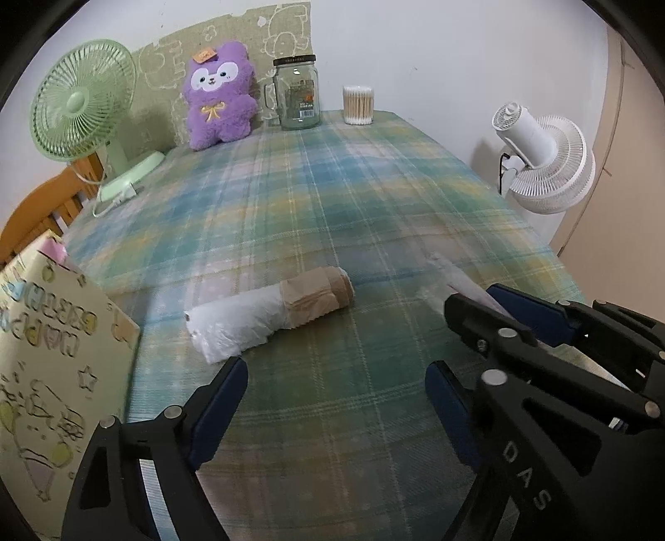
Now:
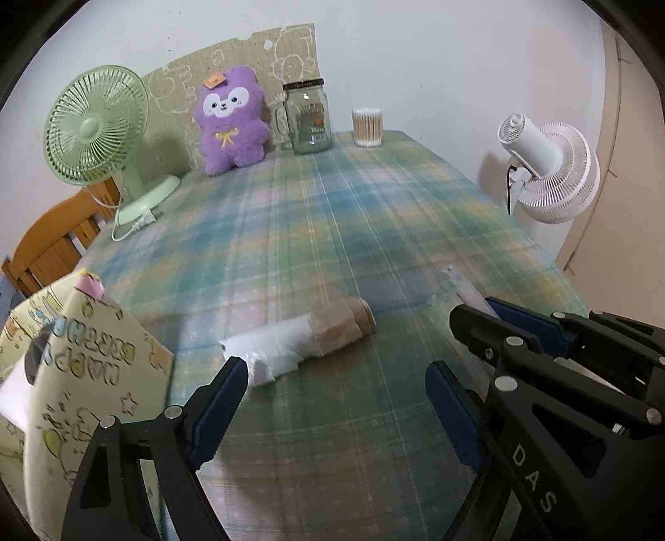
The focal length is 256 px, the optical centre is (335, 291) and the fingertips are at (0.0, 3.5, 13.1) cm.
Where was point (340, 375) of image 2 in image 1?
[313, 350]
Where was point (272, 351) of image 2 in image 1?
[239, 322]
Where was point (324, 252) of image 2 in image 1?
[303, 222]
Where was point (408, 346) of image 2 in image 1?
[390, 321]
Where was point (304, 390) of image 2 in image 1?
[273, 367]
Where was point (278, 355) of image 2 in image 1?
[246, 327]
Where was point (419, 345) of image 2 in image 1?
[402, 322]
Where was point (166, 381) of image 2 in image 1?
[130, 356]
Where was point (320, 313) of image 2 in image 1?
[293, 281]
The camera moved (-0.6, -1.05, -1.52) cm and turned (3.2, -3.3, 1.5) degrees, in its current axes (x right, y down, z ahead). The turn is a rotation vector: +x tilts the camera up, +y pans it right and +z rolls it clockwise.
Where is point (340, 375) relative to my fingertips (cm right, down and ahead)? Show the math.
Same point in image 1: (313, 350)
Lens distortion: small
Corrected for the turn = (313, 350) rotated by (-3.2, 3.3, -1.5) degrees = (329, 365)
Shift in x = 329 - 340 = -11 px
Pixels from centre = 329 - 335 = -6 px
Depth = (focal length * move right - pixels from centre * move ahead) / shift = (256 * (-0.6) - (-6) * (-1.52)) / (-11) = (-153.6 - 9.12) / (-11) = -162.72 / (-11) = 14.8 cm
Right of the camera = (x - centre x) * depth / focal length = (340 - 335) * 14.8 / 256 = 0.3 cm
Down from the camera = (y - centre y) * depth / focal length = (375 - 291) * 14.8 / 256 = 4.9 cm
From the fingertips = (right, down, depth) - fingertips = (0.3, 4.9, 14.8) - (0.0, 3.5, 13.1) = (0.3, 1.4, 1.7) cm
If I closed now, would that point be between the fingertips? no
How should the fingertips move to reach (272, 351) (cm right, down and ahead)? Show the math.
Same point in image 1: (239, 322)
Lens distortion: too large to triangulate
Depth by eye: about 14.1 cm
Right of the camera: about -3.6 cm
Down from the camera: about 3.4 cm
From the fingertips = (right, down, depth) - fingertips = (-3.6, 3.4, 14.1) - (0.0, 3.5, 13.1) = (-3.6, -0.1, 1.0) cm
If I closed now, would that point be between the fingertips? maybe
